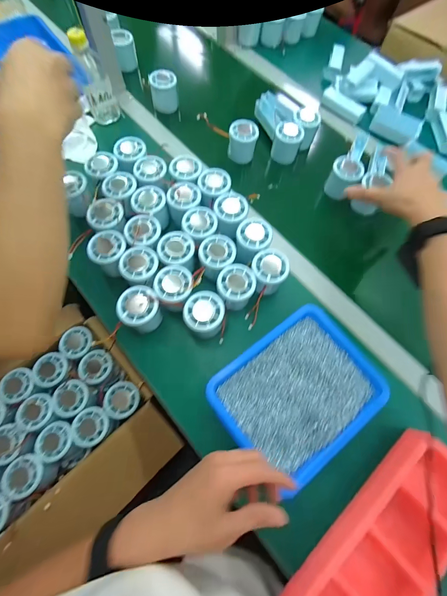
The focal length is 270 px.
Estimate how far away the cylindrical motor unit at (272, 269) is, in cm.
43.5
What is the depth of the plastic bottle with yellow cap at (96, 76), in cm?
52.4
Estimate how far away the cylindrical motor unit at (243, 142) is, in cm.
55.3
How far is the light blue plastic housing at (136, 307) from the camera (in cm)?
39.8
